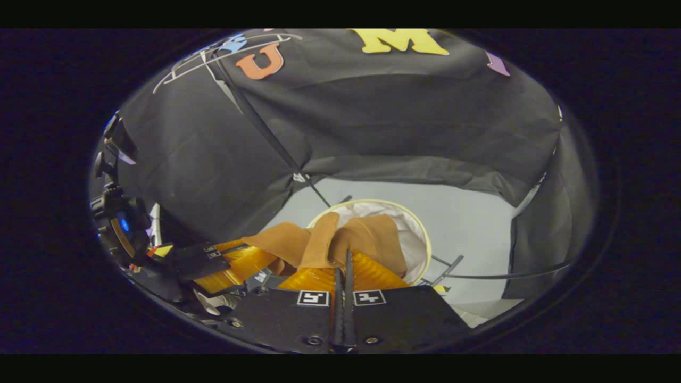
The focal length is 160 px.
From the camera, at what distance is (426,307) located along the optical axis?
0.173 ft

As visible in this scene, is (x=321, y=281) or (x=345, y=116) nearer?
(x=321, y=281)

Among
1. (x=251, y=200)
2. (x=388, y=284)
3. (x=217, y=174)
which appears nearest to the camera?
(x=388, y=284)

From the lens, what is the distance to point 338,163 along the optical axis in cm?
112.5

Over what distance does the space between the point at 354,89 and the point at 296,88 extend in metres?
0.272

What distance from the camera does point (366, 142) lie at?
3.087 feet

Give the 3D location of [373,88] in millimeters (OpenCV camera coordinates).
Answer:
(154, -626, 546)

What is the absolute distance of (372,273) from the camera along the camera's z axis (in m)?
0.103

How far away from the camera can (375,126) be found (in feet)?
2.629

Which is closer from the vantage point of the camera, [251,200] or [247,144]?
[247,144]

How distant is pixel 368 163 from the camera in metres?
1.089

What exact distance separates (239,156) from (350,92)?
752 mm

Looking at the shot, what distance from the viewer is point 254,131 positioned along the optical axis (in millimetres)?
678

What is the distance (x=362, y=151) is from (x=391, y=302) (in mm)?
1069

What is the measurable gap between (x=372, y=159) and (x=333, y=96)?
1.927 ft

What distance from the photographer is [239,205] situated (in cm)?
115.6

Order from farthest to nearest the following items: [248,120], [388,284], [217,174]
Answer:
[217,174] > [248,120] > [388,284]

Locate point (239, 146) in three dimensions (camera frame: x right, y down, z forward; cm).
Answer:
(-58.5, -37.7, 72.0)

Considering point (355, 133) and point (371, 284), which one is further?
point (355, 133)

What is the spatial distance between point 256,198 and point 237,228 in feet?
1.230

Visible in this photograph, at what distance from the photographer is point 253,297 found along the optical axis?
6.1cm

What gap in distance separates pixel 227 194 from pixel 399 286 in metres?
1.299

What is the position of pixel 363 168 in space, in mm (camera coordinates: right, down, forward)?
(157, -285, 1117)
